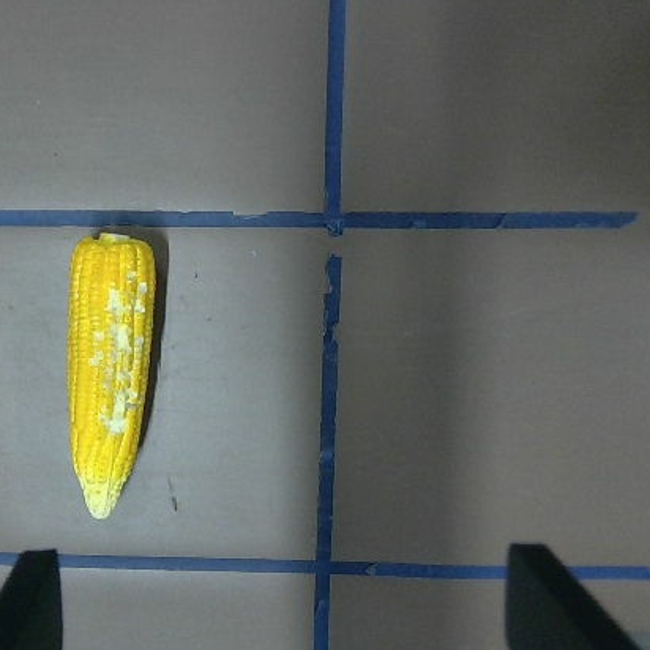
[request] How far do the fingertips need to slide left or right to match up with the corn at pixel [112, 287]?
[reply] 7.6 centimeters to the left
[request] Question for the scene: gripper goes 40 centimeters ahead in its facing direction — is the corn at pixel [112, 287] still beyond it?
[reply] no
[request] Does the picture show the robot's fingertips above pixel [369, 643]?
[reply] yes
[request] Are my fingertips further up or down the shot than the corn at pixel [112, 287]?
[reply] down
